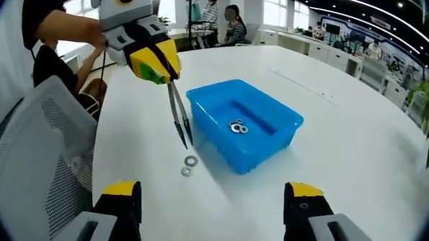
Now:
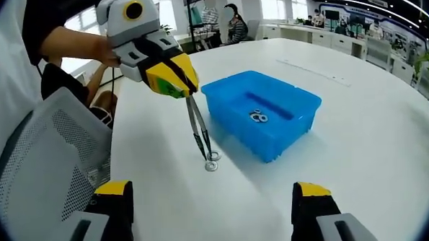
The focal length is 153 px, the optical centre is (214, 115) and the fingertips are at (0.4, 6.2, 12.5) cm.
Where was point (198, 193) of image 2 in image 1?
[173, 197]
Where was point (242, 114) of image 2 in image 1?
[223, 123]
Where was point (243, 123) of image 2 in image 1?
[222, 133]
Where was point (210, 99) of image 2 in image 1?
[194, 104]
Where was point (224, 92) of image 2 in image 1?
[209, 99]
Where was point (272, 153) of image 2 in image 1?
[246, 166]
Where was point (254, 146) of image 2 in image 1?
[230, 156]
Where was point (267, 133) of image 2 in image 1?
[241, 147]
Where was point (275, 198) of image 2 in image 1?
[248, 209]
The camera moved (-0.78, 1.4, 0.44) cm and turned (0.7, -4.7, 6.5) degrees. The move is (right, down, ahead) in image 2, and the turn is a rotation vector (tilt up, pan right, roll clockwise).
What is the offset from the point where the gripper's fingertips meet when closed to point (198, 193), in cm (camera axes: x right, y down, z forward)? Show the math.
In image 1: (173, 197)
Lens distortion: too large to triangulate
Estimated depth ≈ 15.6 cm
Right of the camera ≈ -1.8 cm
Down from the camera ≈ 8.8 cm
Offset = (right, down, depth) - fingertips = (-1.8, 8.8, 15.6) - (0.4, 6.2, 12.5) = (-2.2, 2.6, 3.1) cm
Would the fingertips close on that exact spot? no
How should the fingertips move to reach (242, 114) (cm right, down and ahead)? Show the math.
In image 1: (223, 123)
Lens distortion: small
Without the rotation = (223, 123) rotated by (-0.7, 4.7, -6.5) degrees = (237, 123)
Shift in y = 123 - 114 = 9 px, too small to triangulate
Estimated depth ≈ 18.4 cm
Right of the camera ≈ 3.5 cm
Down from the camera ≈ -0.2 cm
Offset = (right, down, depth) - fingertips = (3.5, -0.2, 18.4) - (0.4, 6.2, 12.5) = (3.1, -6.4, 5.9) cm
Would the fingertips close on that exact spot? no
